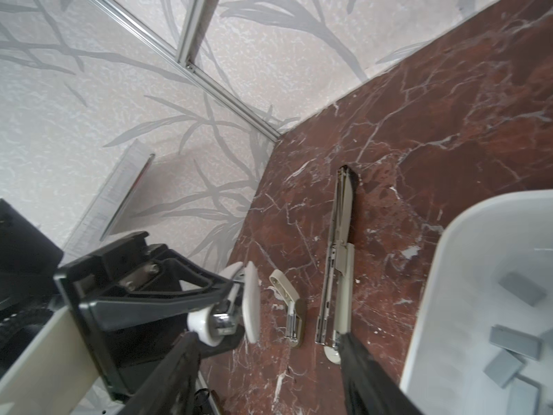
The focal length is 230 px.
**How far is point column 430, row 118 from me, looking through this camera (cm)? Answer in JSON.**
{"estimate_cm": 36.1}

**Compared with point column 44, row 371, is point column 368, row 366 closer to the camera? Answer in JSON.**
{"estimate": true}

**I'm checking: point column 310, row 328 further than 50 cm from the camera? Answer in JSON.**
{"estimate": false}

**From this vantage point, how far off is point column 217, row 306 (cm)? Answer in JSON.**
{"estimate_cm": 13.9}

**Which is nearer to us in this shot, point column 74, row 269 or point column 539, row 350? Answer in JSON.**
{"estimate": "point column 74, row 269"}

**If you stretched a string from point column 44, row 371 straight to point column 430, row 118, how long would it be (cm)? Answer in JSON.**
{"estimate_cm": 47.6}

